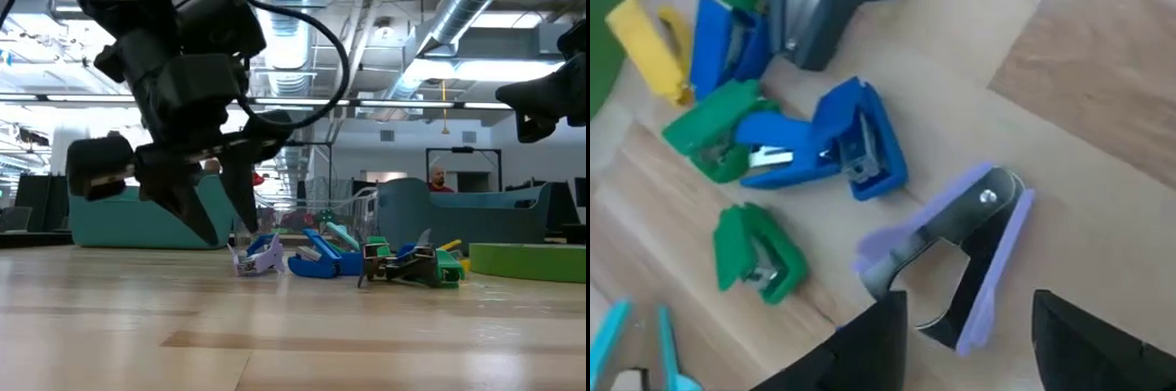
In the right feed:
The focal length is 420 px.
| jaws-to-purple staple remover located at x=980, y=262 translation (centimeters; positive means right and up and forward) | +0.4, +0.4, +2.0 |
